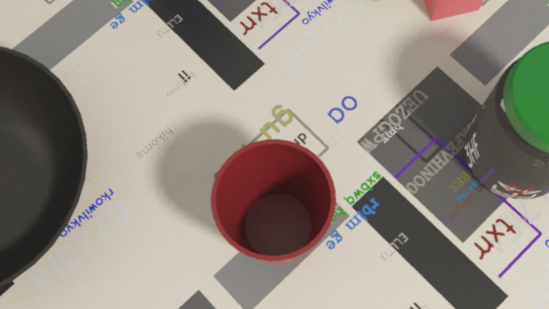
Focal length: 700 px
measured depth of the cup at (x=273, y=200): 48.8 cm
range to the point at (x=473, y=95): 51.1 cm
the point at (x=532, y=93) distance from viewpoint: 39.4 cm
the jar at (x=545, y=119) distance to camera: 38.9 cm
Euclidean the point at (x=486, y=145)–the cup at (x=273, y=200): 14.8 cm
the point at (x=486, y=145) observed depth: 44.3 cm
